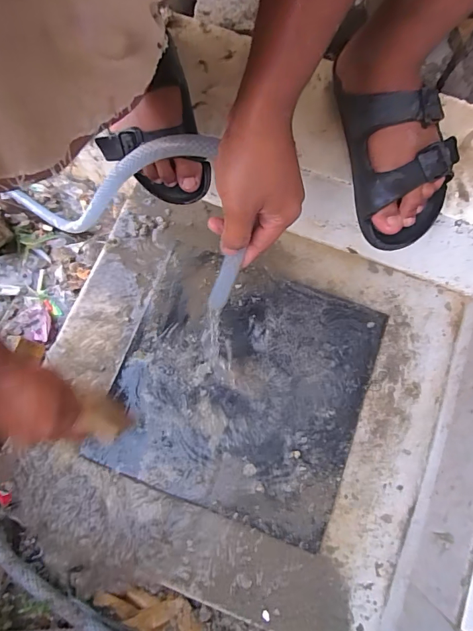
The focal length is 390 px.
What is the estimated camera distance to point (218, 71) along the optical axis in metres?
0.497

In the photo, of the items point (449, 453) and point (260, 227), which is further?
point (449, 453)

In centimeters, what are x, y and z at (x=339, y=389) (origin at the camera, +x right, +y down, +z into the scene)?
(14.5, 10.4, 55.4)

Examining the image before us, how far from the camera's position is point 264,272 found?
1.938 feet

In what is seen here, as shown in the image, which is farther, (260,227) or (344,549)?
(344,549)

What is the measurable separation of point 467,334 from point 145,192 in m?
0.531

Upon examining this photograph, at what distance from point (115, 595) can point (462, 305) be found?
0.632m

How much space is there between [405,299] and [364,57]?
330mm

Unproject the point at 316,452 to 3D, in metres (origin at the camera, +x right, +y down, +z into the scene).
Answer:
(0.108, 0.186, 0.535)

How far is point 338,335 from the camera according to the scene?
573 millimetres

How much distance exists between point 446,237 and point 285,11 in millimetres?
329

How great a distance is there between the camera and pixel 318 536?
51.6 centimetres

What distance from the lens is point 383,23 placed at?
1.247 feet

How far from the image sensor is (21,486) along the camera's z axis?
1.722 ft

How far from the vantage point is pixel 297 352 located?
569mm

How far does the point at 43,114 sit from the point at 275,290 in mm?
456

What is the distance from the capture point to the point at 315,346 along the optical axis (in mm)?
571

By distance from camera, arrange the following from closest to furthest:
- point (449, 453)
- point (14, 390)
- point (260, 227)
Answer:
1. point (260, 227)
2. point (14, 390)
3. point (449, 453)

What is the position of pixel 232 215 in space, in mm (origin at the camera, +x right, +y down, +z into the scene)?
(-3, -79, 310)

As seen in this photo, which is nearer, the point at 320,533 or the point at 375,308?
the point at 320,533

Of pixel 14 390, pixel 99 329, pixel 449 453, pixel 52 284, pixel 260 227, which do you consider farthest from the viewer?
pixel 52 284

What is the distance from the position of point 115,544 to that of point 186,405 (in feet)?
0.643

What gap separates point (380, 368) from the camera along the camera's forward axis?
566 mm
